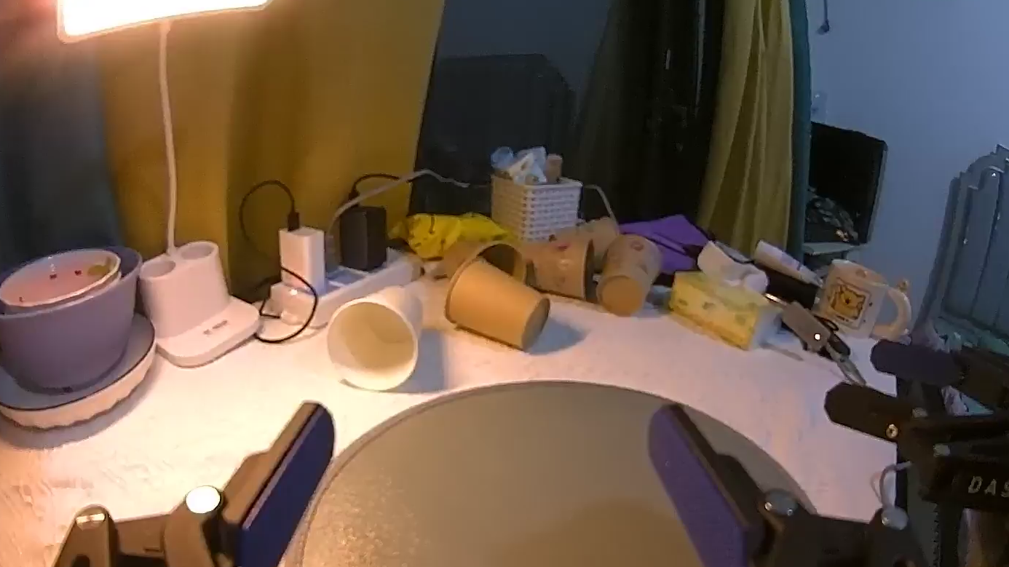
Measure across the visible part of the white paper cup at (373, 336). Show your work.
Physical size ~ 7.0 cm
Edge pixels: (326, 331), (418, 342)
Size in pixels = sqrt((418 - 326)**2 + (342 - 331)**2) = 93 px
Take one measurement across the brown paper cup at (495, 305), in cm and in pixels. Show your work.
Physical size ~ 5.9 cm
Edge pixels: (480, 334), (512, 276)
Size in pixels = sqrt((512 - 480)**2 + (334 - 276)**2) = 66 px
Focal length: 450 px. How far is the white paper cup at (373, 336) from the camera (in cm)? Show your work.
Depth = focal length * physical size / size in pixels = 450 * 7.0 / 93 = 33.9 cm
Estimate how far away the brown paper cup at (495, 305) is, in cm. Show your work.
Depth = focal length * physical size / size in pixels = 450 * 5.9 / 66 = 40.2 cm
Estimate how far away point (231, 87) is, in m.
0.323
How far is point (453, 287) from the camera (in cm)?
40.1
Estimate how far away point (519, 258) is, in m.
0.483
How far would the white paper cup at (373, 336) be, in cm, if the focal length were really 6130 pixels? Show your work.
Depth = focal length * physical size / size in pixels = 6130 * 7.0 / 93 = 461.4 cm
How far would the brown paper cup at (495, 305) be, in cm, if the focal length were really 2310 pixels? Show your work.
Depth = focal length * physical size / size in pixels = 2310 * 5.9 / 66 = 206.5 cm
